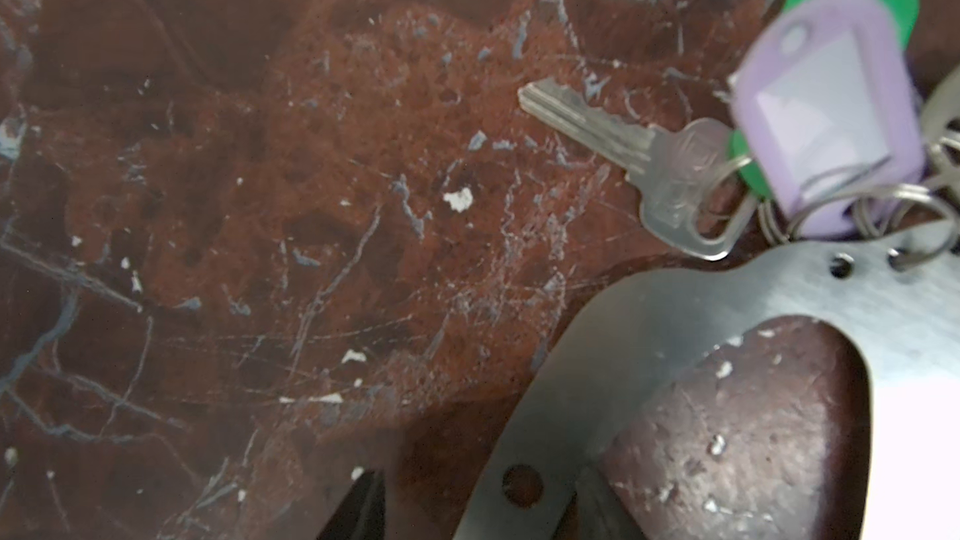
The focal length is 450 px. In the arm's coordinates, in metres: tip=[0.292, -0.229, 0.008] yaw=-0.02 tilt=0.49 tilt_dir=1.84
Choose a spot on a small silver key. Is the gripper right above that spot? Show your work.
Small silver key: at (673, 165)
Where the gripper would land: (480, 486)
Offset right in the image ≈ 0.042 m
Offset up in the image ≈ 0.067 m
Image right, in the arm's axes = (cos(yaw), sin(yaw)) = (cos(-0.02), sin(-0.02)) = (1.000, -0.020)
Image up, in the arm's axes = (-sin(yaw), cos(yaw)) = (0.020, 1.000)
Move = offset right · image right + offset up · image up = 0.042 · (1.000, -0.020) + 0.067 · (0.020, 1.000) = (0.043, 0.066) m
Goal = tip + move = (0.292, -0.229) + (0.043, 0.066) = (0.335, -0.163) m
Length of the move = √(0.043² + 0.066²) = 0.079 m
Lined up (within 0.02 m)? 0.079 ≥ 0.02, so no
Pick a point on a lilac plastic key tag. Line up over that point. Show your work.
Lilac plastic key tag: at (823, 93)
Where the gripper would land: (480, 486)
Offset right in the image ≈ 0.058 m
Offset up in the image ≈ 0.073 m
Image right, in the arm's axes = (cos(yaw), sin(yaw)) = (cos(-0.02), sin(-0.02)) = (1.000, -0.020)
Image up, in the arm's axes = (-sin(yaw), cos(yaw)) = (0.020, 1.000)
Move = offset right · image right + offset up · image up = 0.058 · (1.000, -0.020) + 0.073 · (0.020, 1.000) = (0.059, 0.072) m
Goal = tip + move = (0.292, -0.229) + (0.059, 0.072) = (0.351, -0.157) m
Length of the move = √(0.059² + 0.072²) = 0.093 m
Already lined up (within 0.02 m)? 0.093 ≥ 0.02, so no
